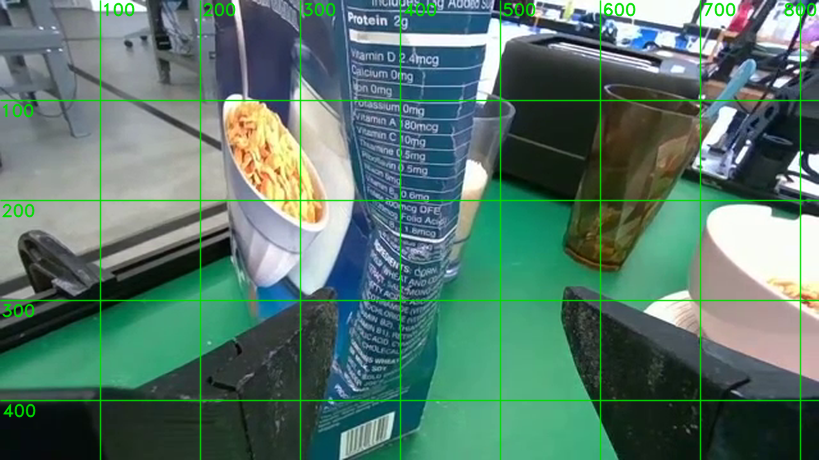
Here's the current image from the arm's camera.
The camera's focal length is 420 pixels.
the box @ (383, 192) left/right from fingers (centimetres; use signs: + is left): +2.0
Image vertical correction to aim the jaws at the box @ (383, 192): up
